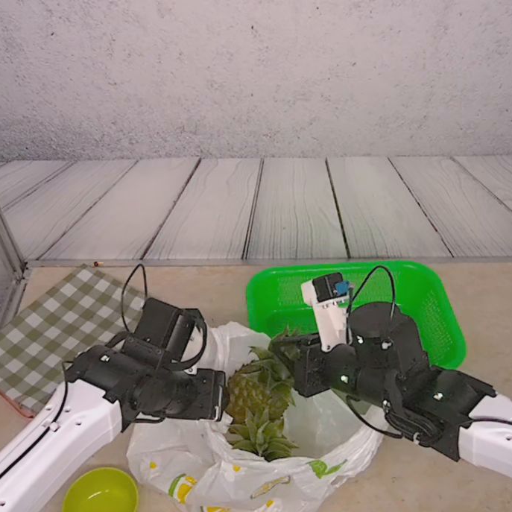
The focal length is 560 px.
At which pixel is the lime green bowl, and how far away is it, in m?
(100, 505), 0.863 m
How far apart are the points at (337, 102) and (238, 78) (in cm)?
18.1
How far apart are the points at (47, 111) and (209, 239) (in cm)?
40.9
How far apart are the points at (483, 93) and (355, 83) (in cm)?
22.8
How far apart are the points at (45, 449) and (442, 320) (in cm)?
74.4
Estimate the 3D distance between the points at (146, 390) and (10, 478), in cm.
15.8
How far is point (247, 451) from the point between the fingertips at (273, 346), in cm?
14.3
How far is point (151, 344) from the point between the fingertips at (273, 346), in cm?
20.2
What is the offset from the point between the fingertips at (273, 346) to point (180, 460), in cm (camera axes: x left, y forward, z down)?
13.4, 5.6, 17.3
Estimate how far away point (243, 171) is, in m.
1.100
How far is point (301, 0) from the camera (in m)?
0.870
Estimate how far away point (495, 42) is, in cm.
91.8
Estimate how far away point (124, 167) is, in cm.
109.7
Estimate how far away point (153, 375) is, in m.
0.595
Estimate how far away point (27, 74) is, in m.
0.951
